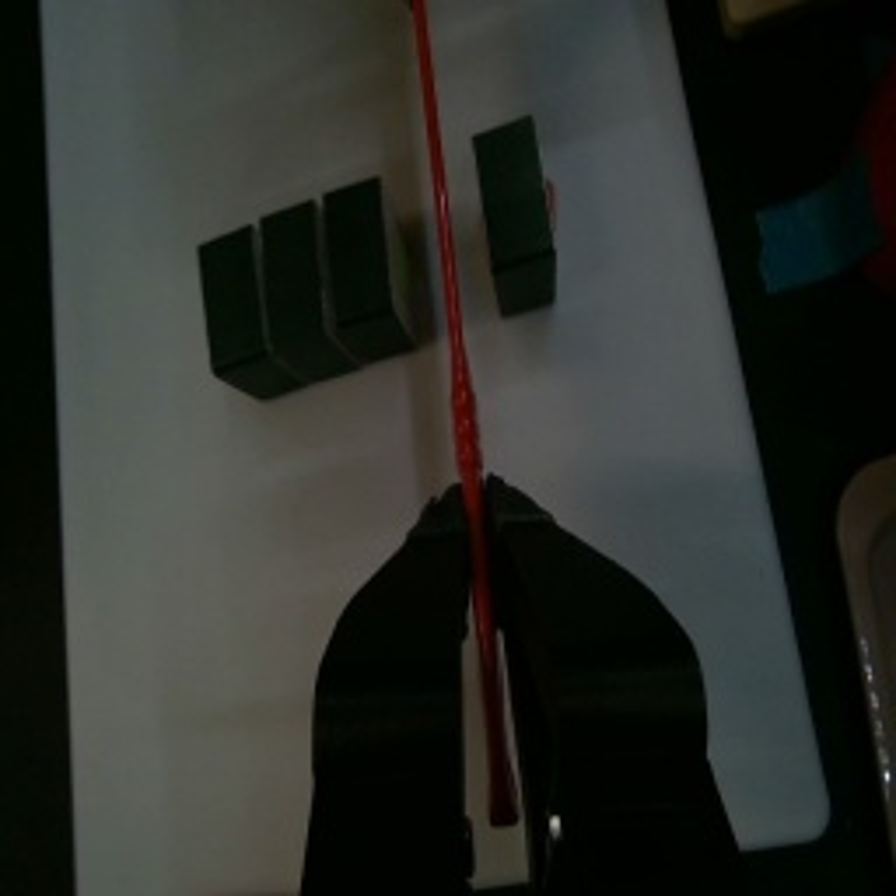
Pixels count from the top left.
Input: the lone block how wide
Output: 0.7 inches
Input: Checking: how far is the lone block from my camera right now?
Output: 6.6 inches
